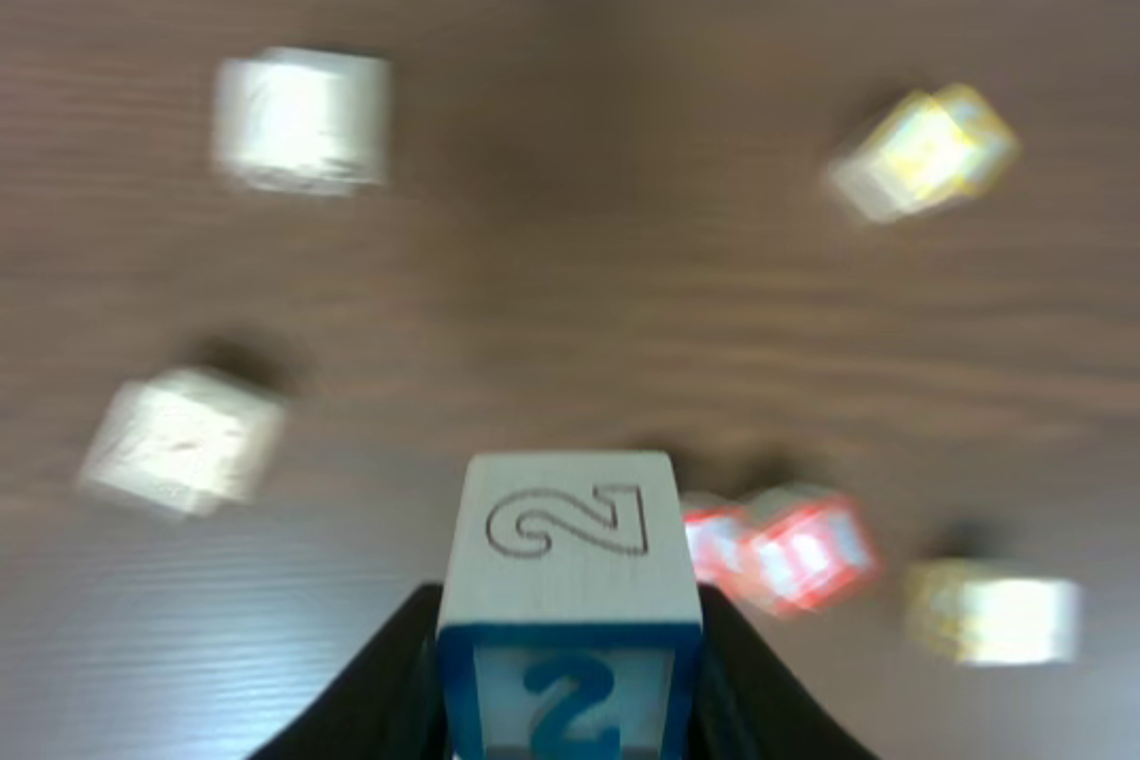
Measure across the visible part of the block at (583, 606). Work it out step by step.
True span ≈ 2.9 cm
Opposite edges: (442, 606), (699, 606)
Span in pixels = 699 - 442 = 257 px
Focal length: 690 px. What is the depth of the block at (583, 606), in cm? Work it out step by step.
Distance from the camera = focal length · true span / span in pixels = 690 · 2.9 / 257 = 7.8 cm
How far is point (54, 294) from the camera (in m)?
0.21
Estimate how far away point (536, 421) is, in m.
0.24
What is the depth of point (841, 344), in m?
0.27
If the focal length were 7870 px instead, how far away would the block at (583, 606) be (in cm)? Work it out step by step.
Distance from the camera = focal length · true span / span in pixels = 7870 · 2.9 / 257 = 88.8 cm
